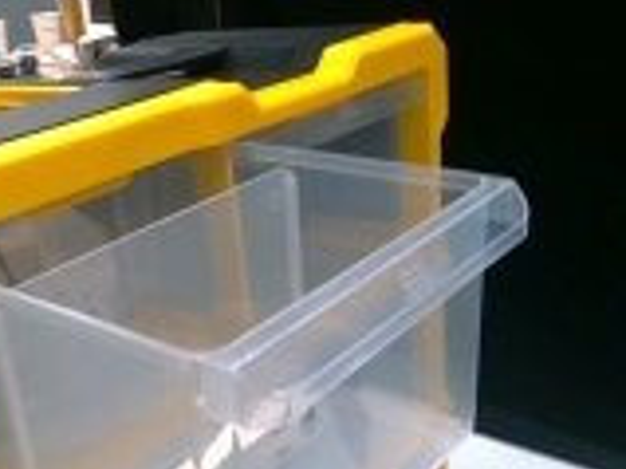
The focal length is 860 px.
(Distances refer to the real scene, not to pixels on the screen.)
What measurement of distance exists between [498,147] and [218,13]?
48.3 centimetres

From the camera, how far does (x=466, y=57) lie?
133.1 cm

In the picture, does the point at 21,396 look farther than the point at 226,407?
Yes

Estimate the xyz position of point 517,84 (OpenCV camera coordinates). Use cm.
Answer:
(29.3, -21.7, 130.3)

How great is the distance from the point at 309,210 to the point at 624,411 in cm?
133.2

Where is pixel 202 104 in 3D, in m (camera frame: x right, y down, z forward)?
(-0.036, -0.041, 0.272)

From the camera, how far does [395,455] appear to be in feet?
0.74

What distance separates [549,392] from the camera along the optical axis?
153.2cm

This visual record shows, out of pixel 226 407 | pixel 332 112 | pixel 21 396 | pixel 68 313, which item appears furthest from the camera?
pixel 332 112

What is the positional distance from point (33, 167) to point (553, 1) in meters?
1.12

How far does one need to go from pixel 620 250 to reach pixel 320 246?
1.14m

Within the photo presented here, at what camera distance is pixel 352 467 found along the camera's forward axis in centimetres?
21.0

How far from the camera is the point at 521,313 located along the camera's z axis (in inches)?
58.70

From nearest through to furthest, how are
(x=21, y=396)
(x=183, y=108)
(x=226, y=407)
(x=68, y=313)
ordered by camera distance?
(x=226, y=407) < (x=68, y=313) < (x=21, y=396) < (x=183, y=108)

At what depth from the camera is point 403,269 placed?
191 mm

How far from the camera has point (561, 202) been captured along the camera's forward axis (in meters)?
1.34

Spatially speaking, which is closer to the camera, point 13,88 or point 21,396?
point 21,396

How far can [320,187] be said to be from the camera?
0.887 feet

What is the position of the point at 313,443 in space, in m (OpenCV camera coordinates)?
(0.000, 0.047, 0.193)

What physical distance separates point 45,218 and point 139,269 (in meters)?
0.03

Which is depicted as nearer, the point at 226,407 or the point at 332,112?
the point at 226,407

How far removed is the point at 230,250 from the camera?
0.26 m

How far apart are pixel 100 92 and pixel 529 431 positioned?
142.2 cm
